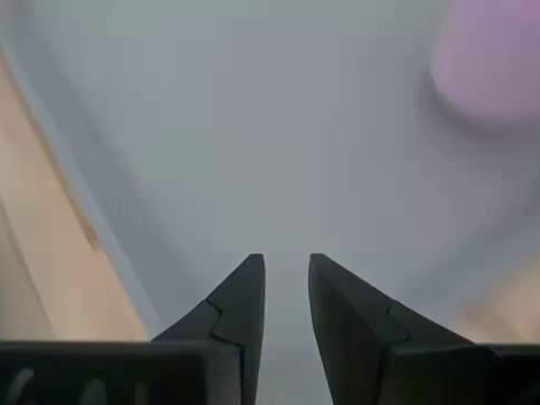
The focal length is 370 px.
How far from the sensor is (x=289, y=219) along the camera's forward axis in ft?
0.739

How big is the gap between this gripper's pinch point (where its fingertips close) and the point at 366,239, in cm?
11.9

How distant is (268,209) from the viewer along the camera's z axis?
22.9 cm

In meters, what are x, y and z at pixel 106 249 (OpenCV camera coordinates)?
(-0.106, 0.030, 0.231)

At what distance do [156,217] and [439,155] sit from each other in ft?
0.598

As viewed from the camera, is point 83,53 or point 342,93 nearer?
point 342,93

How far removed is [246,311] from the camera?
0.228 ft

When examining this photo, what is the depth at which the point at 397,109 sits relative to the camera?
0.811ft

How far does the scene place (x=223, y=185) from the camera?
0.238 m

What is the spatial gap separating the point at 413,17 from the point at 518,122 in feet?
0.352

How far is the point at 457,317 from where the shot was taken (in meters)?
0.196

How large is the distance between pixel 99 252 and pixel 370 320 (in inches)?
8.21

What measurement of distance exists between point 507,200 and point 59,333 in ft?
0.909

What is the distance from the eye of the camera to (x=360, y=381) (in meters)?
0.069

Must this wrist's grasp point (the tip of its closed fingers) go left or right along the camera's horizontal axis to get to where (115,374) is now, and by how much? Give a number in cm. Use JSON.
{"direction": "left", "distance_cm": 2.0}

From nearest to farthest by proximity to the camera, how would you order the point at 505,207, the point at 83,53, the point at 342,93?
1. the point at 505,207
2. the point at 342,93
3. the point at 83,53

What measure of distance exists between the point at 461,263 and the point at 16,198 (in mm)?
292

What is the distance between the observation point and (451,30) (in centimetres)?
21.8

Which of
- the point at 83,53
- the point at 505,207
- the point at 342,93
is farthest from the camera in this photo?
the point at 83,53

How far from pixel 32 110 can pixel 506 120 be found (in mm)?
340

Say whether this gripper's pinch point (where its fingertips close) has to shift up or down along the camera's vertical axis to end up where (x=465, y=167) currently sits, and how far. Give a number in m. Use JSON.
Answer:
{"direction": "up", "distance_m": 0.041}

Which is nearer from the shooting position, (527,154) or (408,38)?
(527,154)

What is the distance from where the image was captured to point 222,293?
7.8 centimetres

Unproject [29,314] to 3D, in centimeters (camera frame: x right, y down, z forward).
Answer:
(-15.1, 7.0, 22.0)

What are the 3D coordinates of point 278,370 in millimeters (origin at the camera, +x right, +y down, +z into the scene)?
(4, 89, 192)

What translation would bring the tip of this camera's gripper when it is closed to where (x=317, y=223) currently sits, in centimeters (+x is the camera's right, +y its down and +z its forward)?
(2.4, -0.7, 11.3)

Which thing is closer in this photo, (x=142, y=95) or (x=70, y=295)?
(x=70, y=295)
